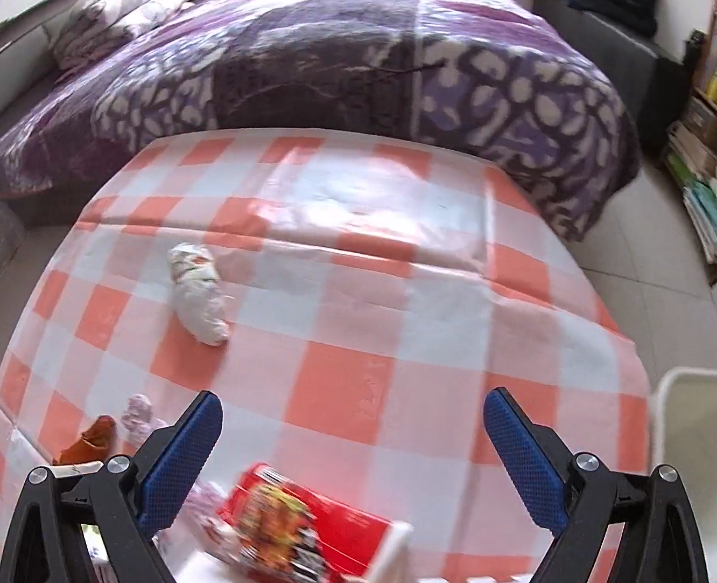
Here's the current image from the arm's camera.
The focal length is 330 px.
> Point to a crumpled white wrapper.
x=198, y=296
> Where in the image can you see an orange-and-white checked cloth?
x=359, y=323
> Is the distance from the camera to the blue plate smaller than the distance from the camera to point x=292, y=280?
I can't find the blue plate in this picture.
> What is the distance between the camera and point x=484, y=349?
It's about 19.5 cm away.
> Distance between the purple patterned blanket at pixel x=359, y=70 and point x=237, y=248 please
Somewhere around 24.9 cm.
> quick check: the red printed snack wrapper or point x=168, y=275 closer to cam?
I'd say the red printed snack wrapper.
